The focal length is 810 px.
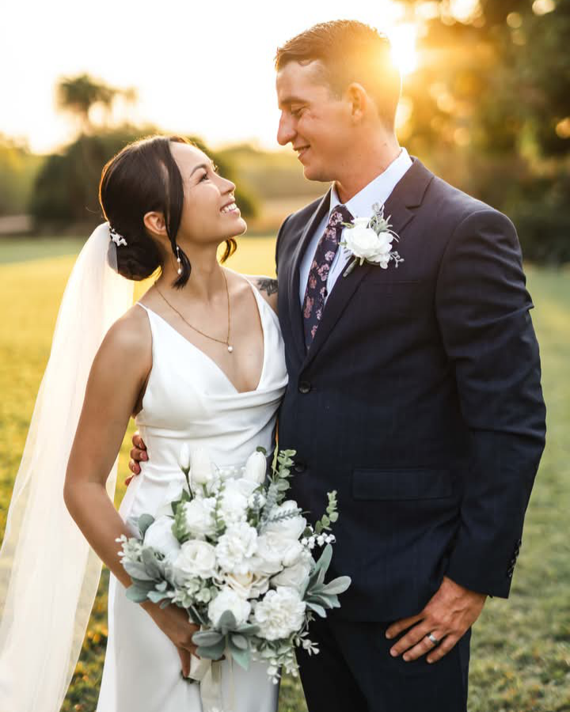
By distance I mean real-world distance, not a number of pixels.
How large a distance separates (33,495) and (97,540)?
24.8 inches

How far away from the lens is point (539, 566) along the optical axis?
5750 mm

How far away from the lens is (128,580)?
2.58 metres

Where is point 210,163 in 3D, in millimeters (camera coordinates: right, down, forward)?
(-263, -685, 2895)

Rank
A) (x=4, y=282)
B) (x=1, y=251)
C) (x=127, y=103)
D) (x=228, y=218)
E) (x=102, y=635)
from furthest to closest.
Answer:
(x=127, y=103), (x=1, y=251), (x=4, y=282), (x=102, y=635), (x=228, y=218)

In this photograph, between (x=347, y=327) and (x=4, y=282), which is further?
(x=4, y=282)

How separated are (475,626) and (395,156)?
3.30 m

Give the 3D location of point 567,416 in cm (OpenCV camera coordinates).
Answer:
(325, 70, 938)

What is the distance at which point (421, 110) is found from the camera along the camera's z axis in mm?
30906

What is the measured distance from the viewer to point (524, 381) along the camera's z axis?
7.74ft

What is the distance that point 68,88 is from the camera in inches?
2256

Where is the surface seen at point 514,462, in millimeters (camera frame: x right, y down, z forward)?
(670, 311, 2381)

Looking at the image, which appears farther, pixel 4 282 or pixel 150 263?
pixel 4 282

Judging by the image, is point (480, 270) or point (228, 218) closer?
point (480, 270)

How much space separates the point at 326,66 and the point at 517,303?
101 centimetres

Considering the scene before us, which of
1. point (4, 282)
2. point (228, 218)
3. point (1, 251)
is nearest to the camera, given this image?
point (228, 218)

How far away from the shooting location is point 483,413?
2.38m

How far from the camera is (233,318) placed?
2.93m

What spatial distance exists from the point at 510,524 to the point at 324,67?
5.13 ft

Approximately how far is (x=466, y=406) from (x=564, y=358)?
10500 mm

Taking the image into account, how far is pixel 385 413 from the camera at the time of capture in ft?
8.24

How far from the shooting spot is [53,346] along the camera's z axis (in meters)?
3.11

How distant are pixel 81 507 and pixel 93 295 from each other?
0.84 metres
